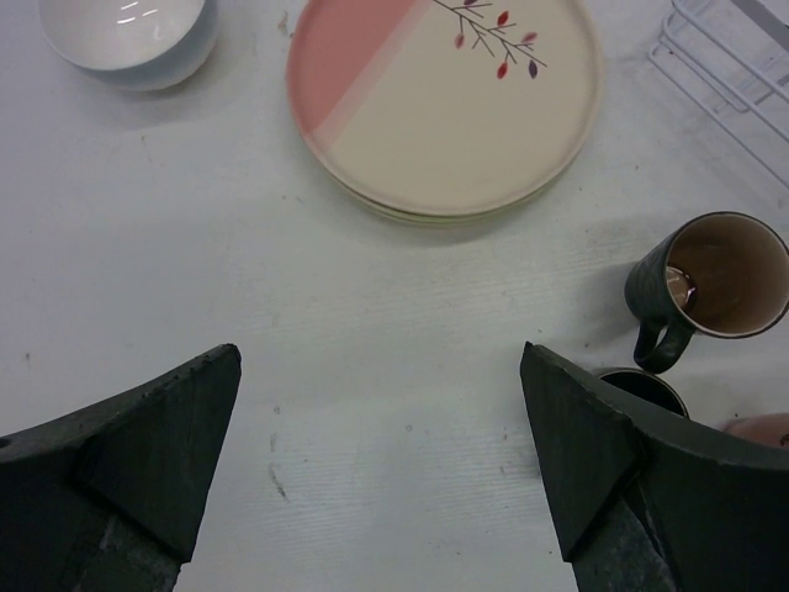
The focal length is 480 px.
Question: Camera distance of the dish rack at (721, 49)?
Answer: I'd estimate 352 millimeters.

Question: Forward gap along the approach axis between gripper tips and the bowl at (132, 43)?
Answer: It's 289 millimeters.

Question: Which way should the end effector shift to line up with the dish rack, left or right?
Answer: Pretty sure it's right.

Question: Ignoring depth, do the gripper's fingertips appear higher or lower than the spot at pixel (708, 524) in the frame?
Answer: The gripper's fingertips are higher in the frame.

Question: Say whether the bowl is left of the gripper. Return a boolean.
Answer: True

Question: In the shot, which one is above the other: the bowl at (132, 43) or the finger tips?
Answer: In the shot, the bowl at (132, 43) is above the finger tips.

